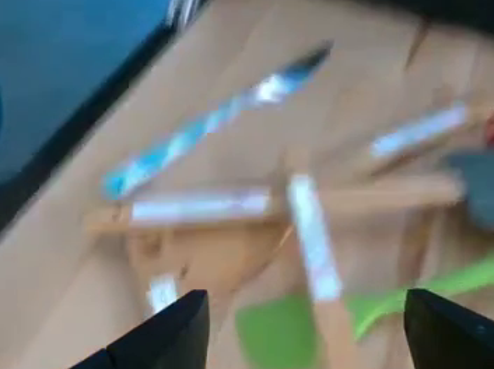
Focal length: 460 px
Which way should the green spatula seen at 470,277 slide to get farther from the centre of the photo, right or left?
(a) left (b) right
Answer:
b
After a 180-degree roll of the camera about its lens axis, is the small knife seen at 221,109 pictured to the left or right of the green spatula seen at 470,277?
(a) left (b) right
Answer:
b
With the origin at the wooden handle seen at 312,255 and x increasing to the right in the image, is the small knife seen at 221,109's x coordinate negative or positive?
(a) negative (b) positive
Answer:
a
